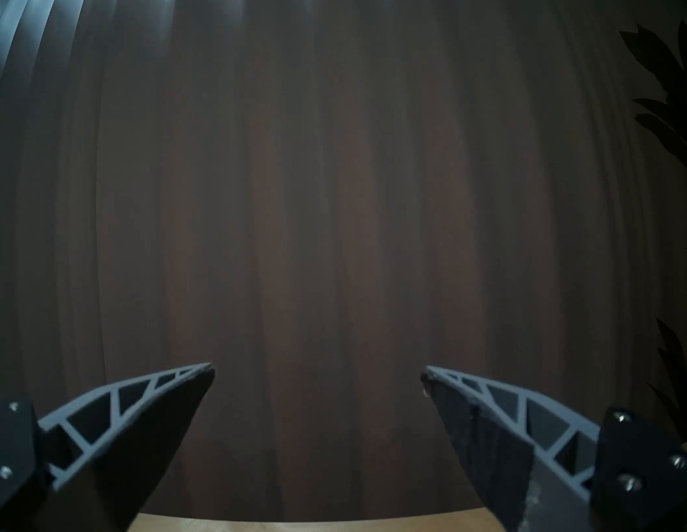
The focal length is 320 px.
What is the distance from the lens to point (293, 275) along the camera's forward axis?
823 millimetres

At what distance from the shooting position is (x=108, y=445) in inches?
2.24

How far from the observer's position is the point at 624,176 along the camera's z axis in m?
0.79

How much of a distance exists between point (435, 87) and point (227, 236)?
674mm

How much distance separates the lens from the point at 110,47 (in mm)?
850

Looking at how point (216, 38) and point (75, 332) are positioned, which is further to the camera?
point (216, 38)

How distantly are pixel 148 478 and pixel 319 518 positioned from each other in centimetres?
97.3

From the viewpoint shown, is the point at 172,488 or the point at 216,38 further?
the point at 216,38

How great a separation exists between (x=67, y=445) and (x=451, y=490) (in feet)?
3.23

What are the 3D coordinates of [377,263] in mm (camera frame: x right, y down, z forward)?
(87, -9, 811)

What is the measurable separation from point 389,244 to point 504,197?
0.31 m

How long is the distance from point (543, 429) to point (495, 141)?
881mm

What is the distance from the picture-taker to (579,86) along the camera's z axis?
808 millimetres

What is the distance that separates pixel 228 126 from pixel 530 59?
33.90 inches

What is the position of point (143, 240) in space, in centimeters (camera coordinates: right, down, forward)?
(-55.5, -7.4, 82.4)

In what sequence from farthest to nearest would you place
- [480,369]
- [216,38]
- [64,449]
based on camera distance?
[216,38] → [480,369] → [64,449]

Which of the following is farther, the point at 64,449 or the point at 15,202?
the point at 15,202

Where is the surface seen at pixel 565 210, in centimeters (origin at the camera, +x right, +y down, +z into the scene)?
(57.2, -14.4, 78.9)

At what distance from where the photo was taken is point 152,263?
2.698ft

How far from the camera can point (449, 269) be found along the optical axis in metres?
0.79

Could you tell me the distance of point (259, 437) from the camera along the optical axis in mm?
803

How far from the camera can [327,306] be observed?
81.7cm

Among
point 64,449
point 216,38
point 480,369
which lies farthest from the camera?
point 216,38
